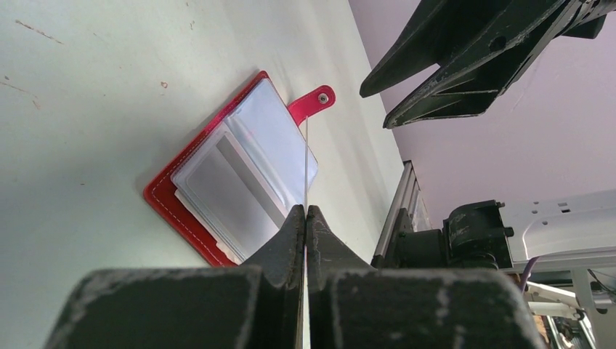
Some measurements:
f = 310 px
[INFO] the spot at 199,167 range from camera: 17.4 centimeters
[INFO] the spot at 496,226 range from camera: 39.3 centimeters
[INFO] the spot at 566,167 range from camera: 62.5 centimeters
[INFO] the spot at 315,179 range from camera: 31.1 centimeters
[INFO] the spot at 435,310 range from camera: 3.1 centimeters
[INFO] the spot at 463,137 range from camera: 67.7 centimeters
